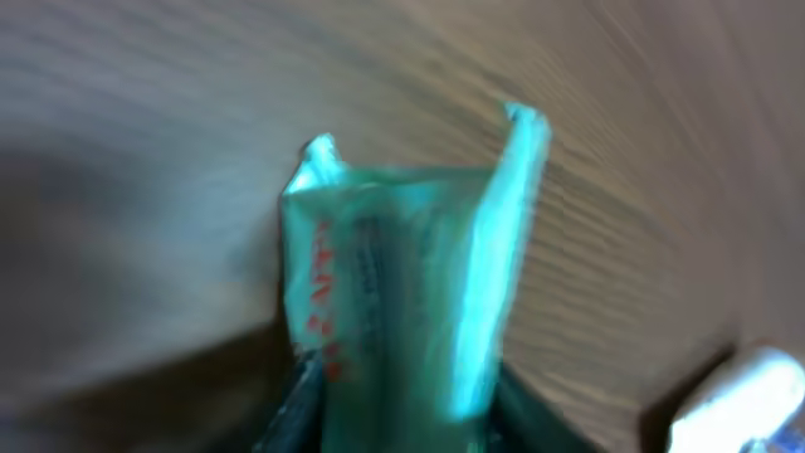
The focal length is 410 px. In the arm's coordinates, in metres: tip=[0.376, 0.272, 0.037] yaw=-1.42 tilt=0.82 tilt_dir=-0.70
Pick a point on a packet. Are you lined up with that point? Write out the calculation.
Packet: pixel (403, 290)
Where the gripper would land if lowered vertically: (398, 374)
Offset right in the image: about -0.004 m
Offset up in the image: about 0.020 m
Image right, in the arm's axes = (cos(yaw), sin(yaw)) = (cos(-1.42), sin(-1.42)) = (0.150, -0.989)
Image up, in the arm's axes = (-sin(yaw), cos(yaw)) = (0.989, 0.150)
Move = offset right * image right + offset up * image up = -0.004 * (0.150, -0.989) + 0.020 * (0.989, 0.150) = (0.019, 0.007) m
New position = tip + move = (0.376, 0.272) + (0.019, 0.007) = (0.395, 0.279) m
Distance to move = sqrt(0.019^2 + 0.007^2) = 0.02025 m
Lined up (within 0.02 m)? 0.02025 >= 0.02, so no
